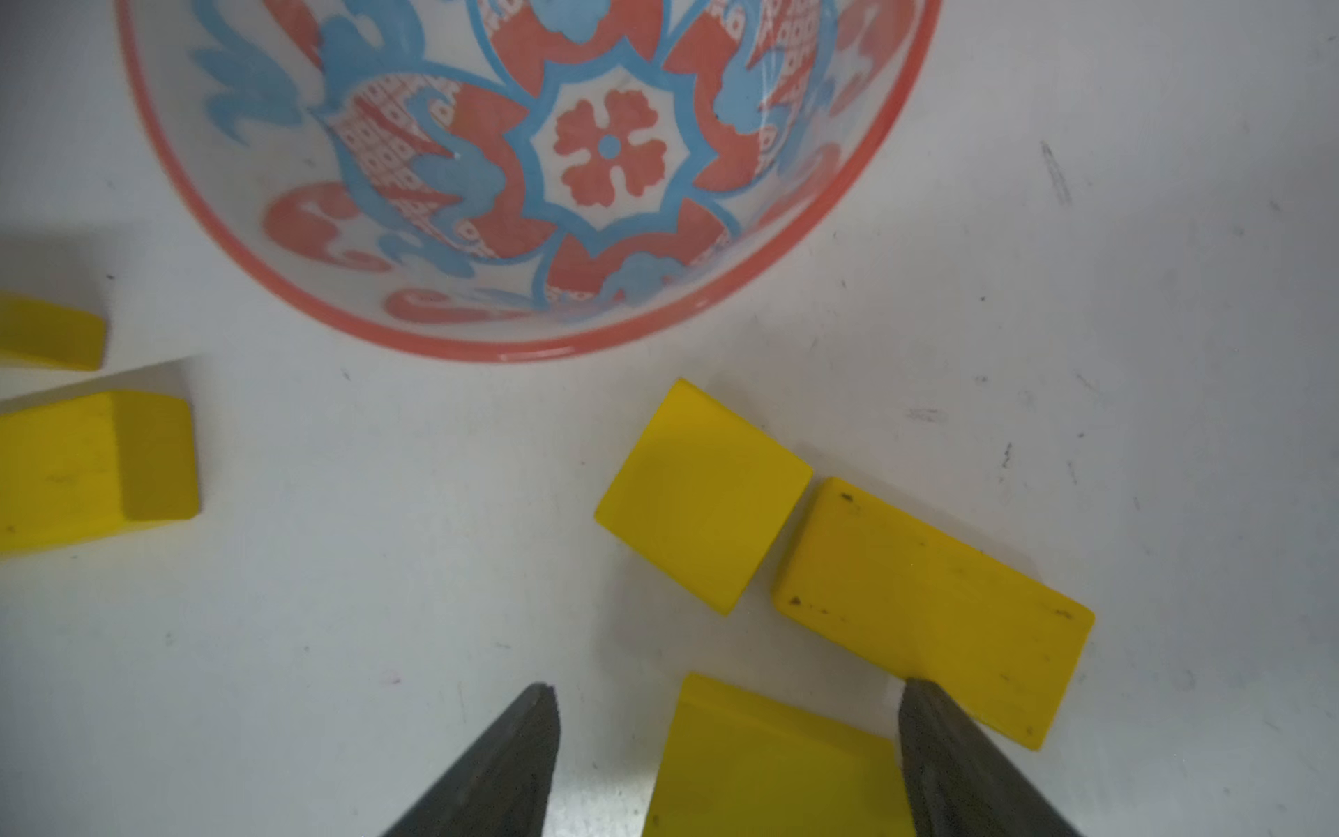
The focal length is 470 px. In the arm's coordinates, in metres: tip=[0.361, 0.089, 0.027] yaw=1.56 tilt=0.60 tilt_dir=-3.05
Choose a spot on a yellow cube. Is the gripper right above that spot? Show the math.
Yellow cube: pixel (699, 501)
Spot straight below the gripper: (723, 705)
Offset right in the image ≈ -0.004 m
Offset up in the image ≈ 0.038 m
Image right, in the arm's axes = (cos(yaw), sin(yaw)) = (cos(1.56), sin(1.56)) = (0.011, 1.000)
Image up, in the arm's axes = (-sin(yaw), cos(yaw)) = (-1.000, 0.011)
Move = offset right · image right + offset up · image up = -0.004 · (0.011, 1.000) + 0.038 · (-1.000, 0.011) = (-0.038, -0.004) m
Target = tip + move = (0.361, 0.089) + (-0.038, -0.004) = (0.323, 0.085) m
Length of the move = √((-0.038)² + (-0.004)²) = 0.038 m
Lined up (within 0.02 m)? 0.038 ≥ 0.02, so no
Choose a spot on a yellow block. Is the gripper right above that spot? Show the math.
Yellow block: pixel (909, 597)
Spot straight below the gripper: (723, 705)
Offset right in the image ≈ 0.038 m
Offset up in the image ≈ 0.020 m
Image right, in the arm's axes = (cos(yaw), sin(yaw)) = (cos(1.56), sin(1.56)) = (0.011, 1.000)
Image up, in the arm's axes = (-sin(yaw), cos(yaw)) = (-1.000, 0.011)
Move = offset right · image right + offset up · image up = 0.038 · (0.011, 1.000) + 0.020 · (-1.000, 0.011) = (-0.020, 0.038) m
Target = tip + move = (0.361, 0.089) + (-0.020, 0.038) = (0.341, 0.127) m
Length of the move = √((-0.020)² + 0.038²) = 0.043 m
Lined up (within 0.02 m)? 0.043 ≥ 0.02, so no
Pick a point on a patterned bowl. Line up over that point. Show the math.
Patterned bowl: pixel (495, 178)
Spot straight below the gripper: (723, 705)
Offset right in the image ≈ -0.054 m
Offset up in the image ≈ 0.109 m
Image right, in the arm's axes = (cos(yaw), sin(yaw)) = (cos(1.56), sin(1.56)) = (0.011, 1.000)
Image up, in the arm's axes = (-sin(yaw), cos(yaw)) = (-1.000, 0.011)
Move = offset right · image right + offset up · image up = -0.054 · (0.011, 1.000) + 0.109 · (-1.000, 0.011) = (-0.110, -0.053) m
Target = tip + move = (0.361, 0.089) + (-0.110, -0.053) = (0.251, 0.036) m
Length of the move = √((-0.110)² + (-0.053)²) = 0.122 m
Lined up before the move (within 0.02 m)? 0.122 ≥ 0.02, so no
